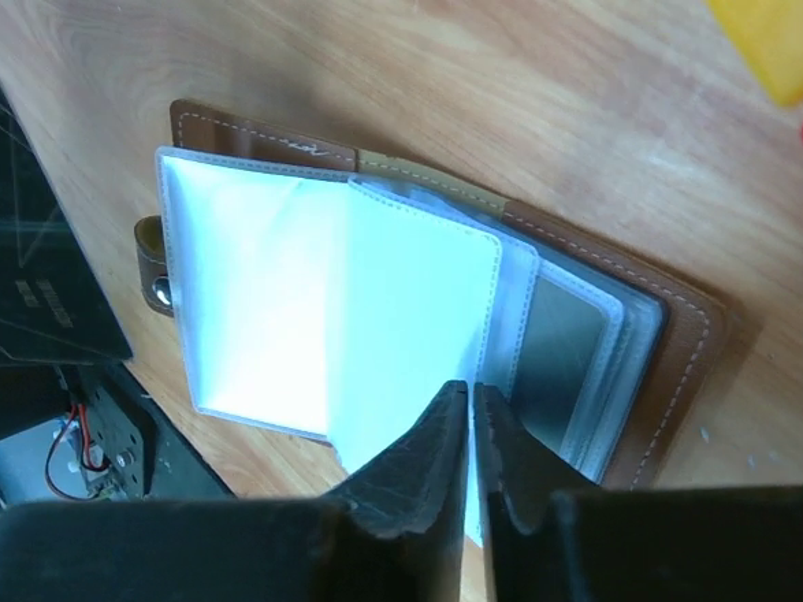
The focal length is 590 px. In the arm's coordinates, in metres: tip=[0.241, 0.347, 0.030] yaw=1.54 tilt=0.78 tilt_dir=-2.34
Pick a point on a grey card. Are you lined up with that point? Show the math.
Grey card: at (558, 353)
Going straight down, the gripper lands at: (494, 371)
Gap right in the image ≈ 0.026 m
Gap up in the image ≈ 0.017 m
Image right, in the arm's axes = (cos(yaw), sin(yaw)) = (cos(1.54), sin(1.54)) = (0.031, 1.000)
Image up, in the arm's axes = (-sin(yaw), cos(yaw)) = (-1.000, 0.031)
Move = gap right × image right + gap up × image up = 0.026 × (0.031, 1.000) + 0.017 × (-1.000, 0.031) = (-0.016, 0.027) m
Goal = tip + move = (0.241, 0.347) + (-0.016, 0.027) = (0.225, 0.374) m
Distance to move = √((-0.016)² + 0.027²) = 0.031 m
Lined up (within 0.02 m)? 0.031 ≥ 0.02, so no
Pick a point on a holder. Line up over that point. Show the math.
Holder: at (684, 342)
Going straight down, the gripper lands at: (494, 371)
Gap right in the image ≈ 0.051 m
Gap up in the image ≈ 0.023 m
Image right, in the arm's axes = (cos(yaw), sin(yaw)) = (cos(1.54), sin(1.54)) = (0.031, 1.000)
Image up, in the arm's axes = (-sin(yaw), cos(yaw)) = (-1.000, 0.031)
Move = gap right × image right + gap up × image up = 0.051 × (0.031, 1.000) + 0.023 × (-1.000, 0.031) = (-0.021, 0.052) m
Goal = tip + move = (0.241, 0.347) + (-0.021, 0.052) = (0.220, 0.399) m
Distance to move = √((-0.021)² + 0.052²) = 0.056 m
Already lined up (within 0.02 m)? 0.056 ≥ 0.02, so no
